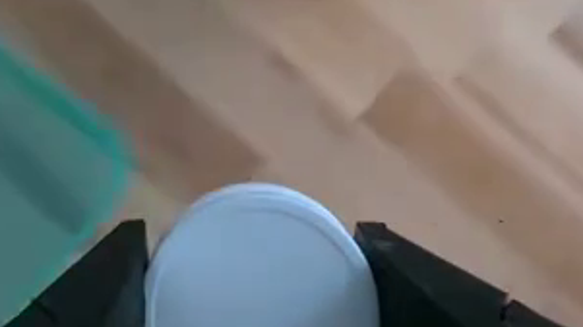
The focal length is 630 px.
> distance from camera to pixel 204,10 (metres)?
Estimated at 0.305 metres.
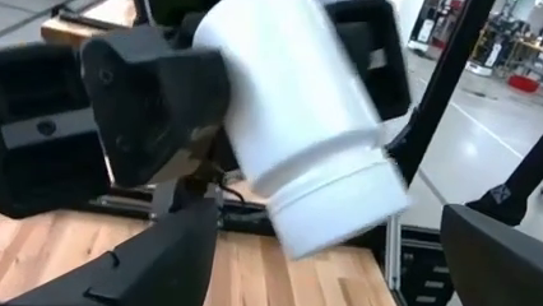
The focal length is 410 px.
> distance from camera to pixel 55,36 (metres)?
Estimated at 1.677 metres.
